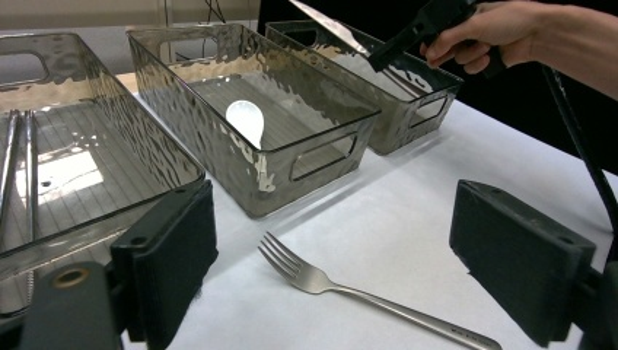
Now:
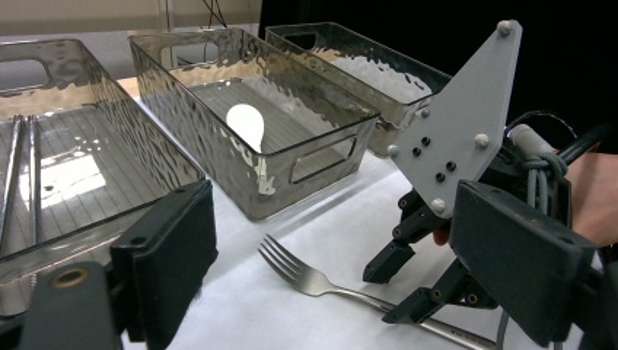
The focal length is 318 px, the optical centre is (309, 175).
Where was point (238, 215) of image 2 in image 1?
[237, 212]
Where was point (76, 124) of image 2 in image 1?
[74, 120]
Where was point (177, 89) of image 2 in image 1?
[176, 85]
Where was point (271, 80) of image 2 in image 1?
[271, 77]
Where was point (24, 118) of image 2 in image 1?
[20, 113]
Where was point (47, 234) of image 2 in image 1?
[44, 230]
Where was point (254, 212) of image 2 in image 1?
[254, 209]
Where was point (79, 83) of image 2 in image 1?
[77, 78]
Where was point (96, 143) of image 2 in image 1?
[94, 139]
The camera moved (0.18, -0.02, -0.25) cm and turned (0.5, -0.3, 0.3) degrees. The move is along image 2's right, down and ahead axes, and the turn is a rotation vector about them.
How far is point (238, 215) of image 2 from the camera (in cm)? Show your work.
In image 1: (237, 212)
Lens distortion: small
Without the rotation = (237, 212) rotated by (-0.5, 0.3, -0.3) degrees = (239, 215)
Parallax in x = 239 - 238 = 1 px, too small to triangulate
Estimated depth ≈ 28.6 cm
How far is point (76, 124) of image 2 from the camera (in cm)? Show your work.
In image 1: (74, 120)
Lens distortion: small
Without the rotation = (74, 120) rotated by (-0.5, 0.3, -0.3) degrees = (77, 124)
Parallax in x = 77 - 76 = 1 px, too small to triangulate
Estimated depth ≈ 33.7 cm
